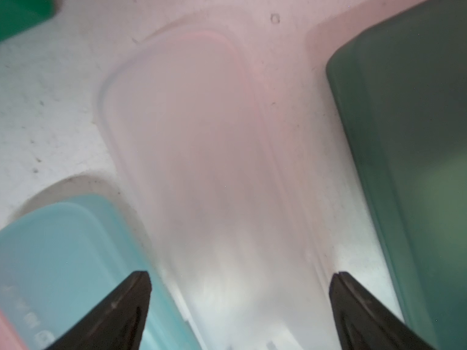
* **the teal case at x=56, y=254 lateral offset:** left 10.0 centimetres
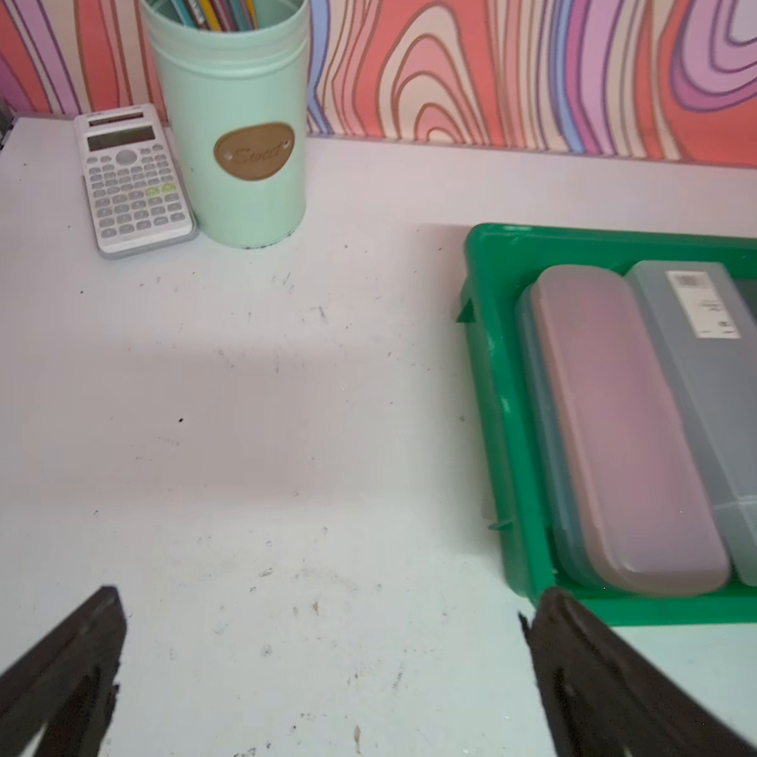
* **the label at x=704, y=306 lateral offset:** right 27.8 centimetres
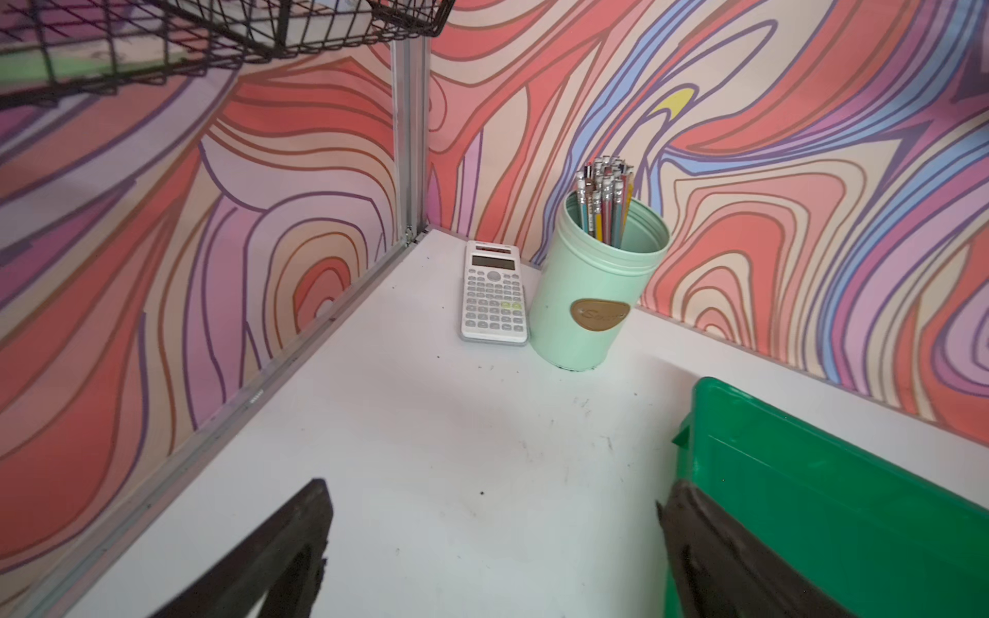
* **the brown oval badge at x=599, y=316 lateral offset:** right 10.0 centimetres
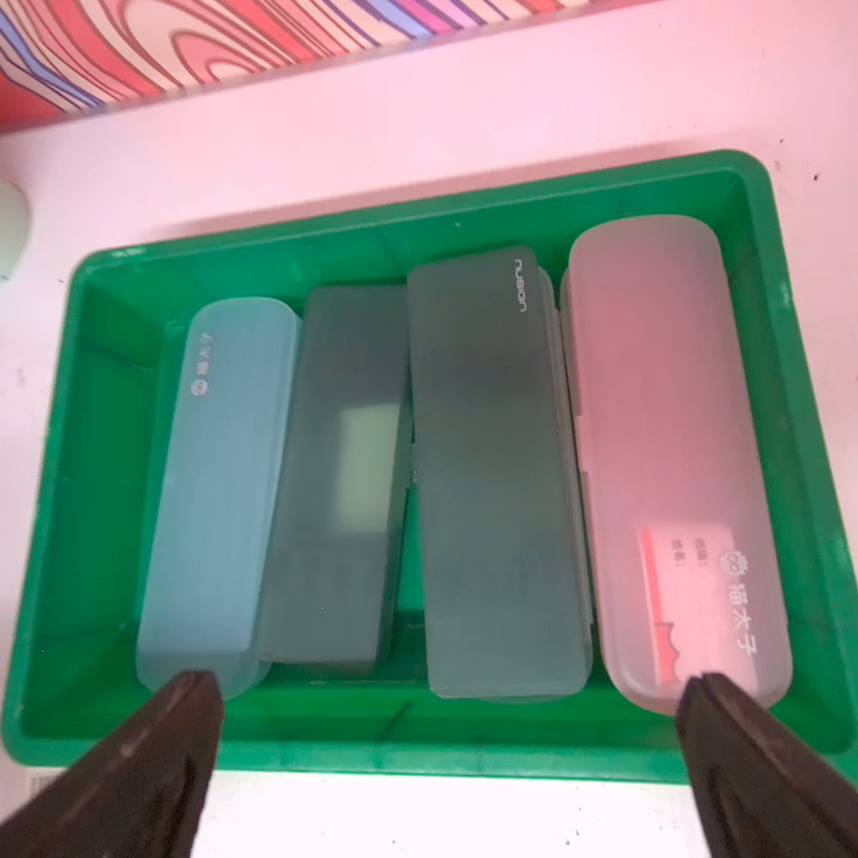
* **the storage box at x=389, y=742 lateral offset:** left 3.3 centimetres
